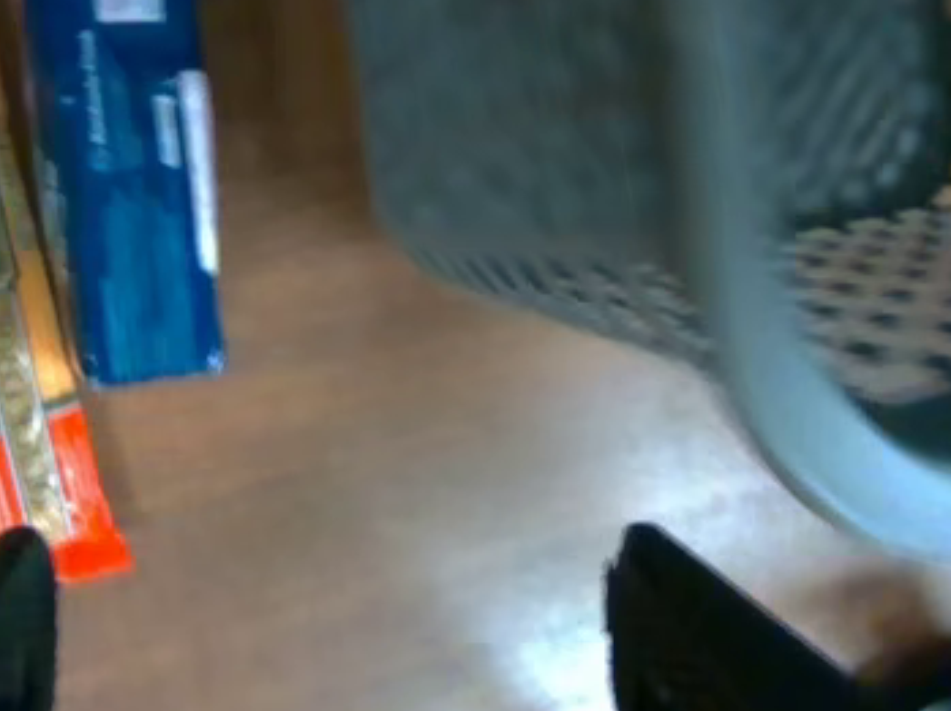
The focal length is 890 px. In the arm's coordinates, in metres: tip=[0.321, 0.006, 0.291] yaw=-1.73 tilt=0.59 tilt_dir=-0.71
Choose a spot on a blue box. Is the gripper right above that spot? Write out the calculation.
Blue box: pixel (121, 83)
Spot straight below the gripper: (142, 377)
Error right in the picture ≈ -0.010 m
Error up in the picture ≈ 0.104 m
Picture right, in the arm's axes = (cos(yaw), sin(yaw)) = (cos(-1.73), sin(-1.73)) = (-0.159, -0.987)
Picture up, in the arm's axes = (-sin(yaw), cos(yaw)) = (0.987, -0.159)
Move = error right × picture right + error up × picture up = -0.010 × (-0.159, -0.987) + 0.104 × (0.987, -0.159) = (0.104, -0.007) m
New position = tip + move = (0.321, 0.006) + (0.104, -0.007) = (0.425, -0.001) m
Distance to move = √(0.104² + (-0.007)²) = 0.104 m
Lined up (within 0.02 m)? 0.104 ≥ 0.02, so no
